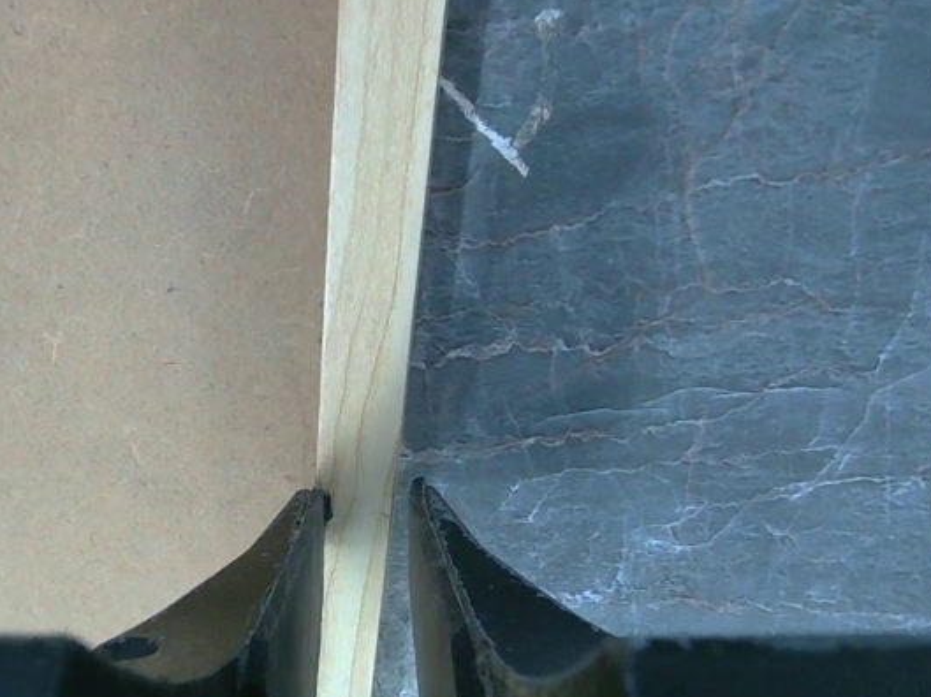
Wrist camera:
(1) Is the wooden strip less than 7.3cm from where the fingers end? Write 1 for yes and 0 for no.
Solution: 1
